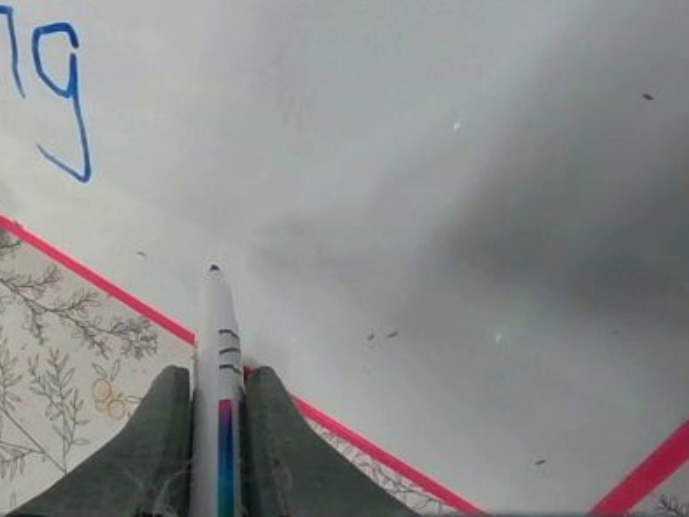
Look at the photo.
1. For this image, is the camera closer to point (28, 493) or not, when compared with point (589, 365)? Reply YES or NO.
NO.
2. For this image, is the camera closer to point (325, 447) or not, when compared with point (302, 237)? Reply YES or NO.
YES.
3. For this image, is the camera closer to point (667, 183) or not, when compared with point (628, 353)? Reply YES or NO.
YES.
